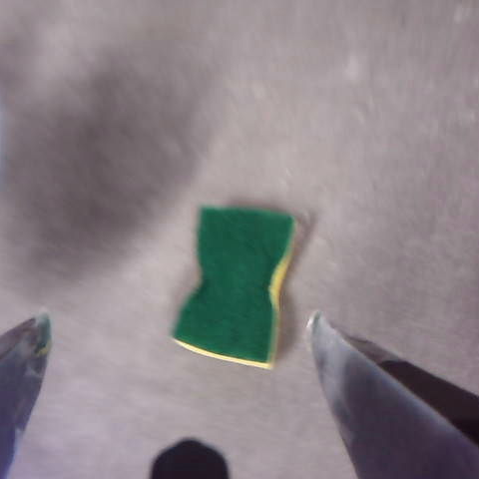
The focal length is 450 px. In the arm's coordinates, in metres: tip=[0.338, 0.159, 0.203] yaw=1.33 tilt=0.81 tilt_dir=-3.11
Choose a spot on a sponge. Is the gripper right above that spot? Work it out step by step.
Sponge: pixel (229, 319)
Where the gripper would land: (255, 383)
Error right in the image ≈ -0.012 m
Error up in the image ≈ 0.036 m
Image right, in the arm's axes = (cos(yaw), sin(yaw)) = (cos(1.33), sin(1.33)) = (0.238, 0.971)
Image up, in the arm's axes = (-sin(yaw), cos(yaw)) = (-0.971, 0.238)
Move = error right × image right + error up × image up = -0.012 × (0.238, 0.971) + 0.036 × (-0.971, 0.238) = (-0.038, -0.003) m
New position = tip + move = (0.338, 0.159) + (-0.038, -0.003) = (0.300, 0.156) m
Distance to move = √((-0.038)² + (-0.003)²) = 0.038 m
Lined up (within 0.02 m)? 0.038 ≥ 0.02, so no
